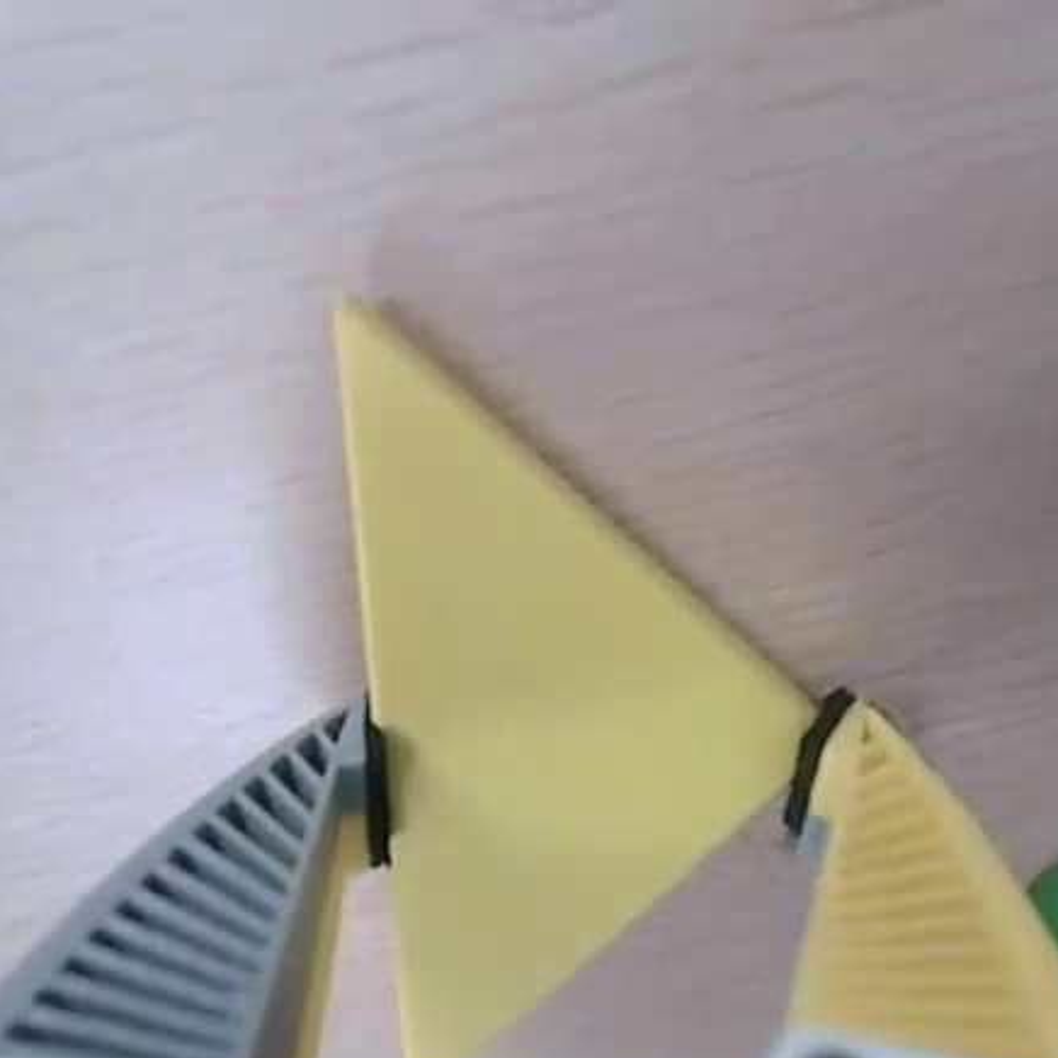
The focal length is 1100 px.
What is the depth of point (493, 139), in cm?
9.8
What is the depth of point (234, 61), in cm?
9.7
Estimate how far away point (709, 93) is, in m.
0.096
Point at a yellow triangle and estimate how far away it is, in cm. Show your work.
Position in the image: (581, 726)
Endpoints: (375, 702), (769, 664)
Apparent size = √((769 - 375)² + (702 - 664)²) = 396 px
Actual size ≈ 4.3 cm
Distance from the camera = focal length × actual size / apparent size = 1100 × 4.3 / 396 = 11.9 cm
